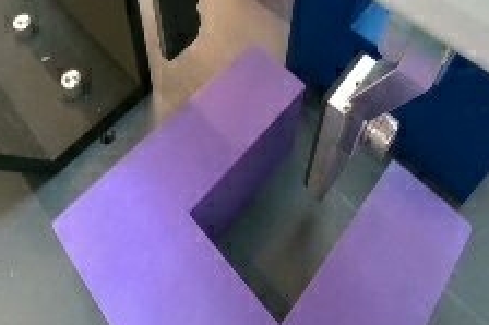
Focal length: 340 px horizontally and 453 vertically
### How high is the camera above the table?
12.9 centimetres

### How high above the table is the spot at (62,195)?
0.0 centimetres

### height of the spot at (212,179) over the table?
3.0 centimetres

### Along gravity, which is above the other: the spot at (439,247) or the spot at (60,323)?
The spot at (439,247)

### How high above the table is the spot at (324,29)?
2.8 centimetres

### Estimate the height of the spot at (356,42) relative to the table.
3.2 centimetres

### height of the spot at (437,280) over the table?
3.0 centimetres

